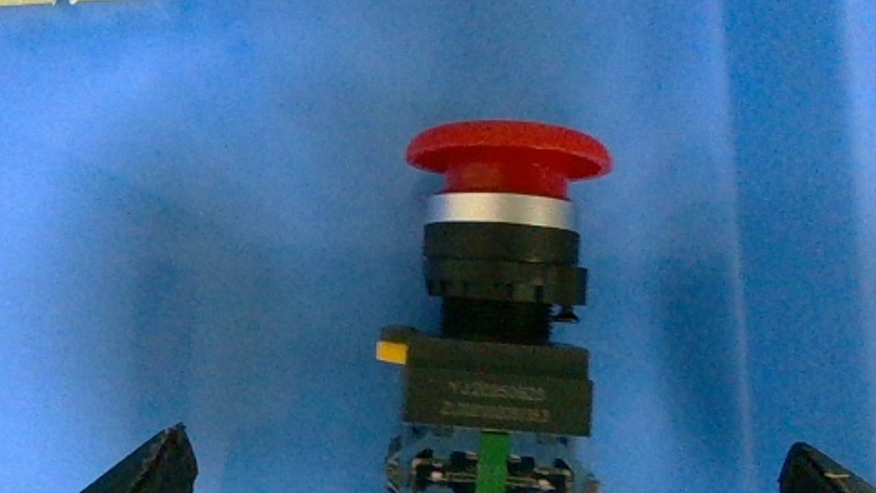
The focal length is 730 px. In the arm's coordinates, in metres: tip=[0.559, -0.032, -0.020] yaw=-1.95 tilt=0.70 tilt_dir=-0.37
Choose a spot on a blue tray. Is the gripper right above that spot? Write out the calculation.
Blue tray: pixel (122, 219)
Spot straight below the gripper: (462, 433)
Offset right in the image ≈ -0.072 m
Offset up in the image ≈ 0.043 m
Image right, in the arm's axes = (cos(yaw), sin(yaw)) = (cos(-1.95), sin(-1.95)) = (-0.370, -0.929)
Image up, in the arm's axes = (-sin(yaw), cos(yaw)) = (0.929, -0.370)
Move = offset right · image right + offset up · image up = -0.072 · (-0.370, -0.929) + 0.043 · (0.929, -0.370) = (0.067, 0.051) m
Goal = tip + move = (0.559, -0.032) + (0.067, 0.051) = (0.626, 0.019) m
Distance to move = √(0.067² + 0.051²) = 0.084 m
Lined up (within 0.02 m)? 0.084 ≥ 0.02, so no
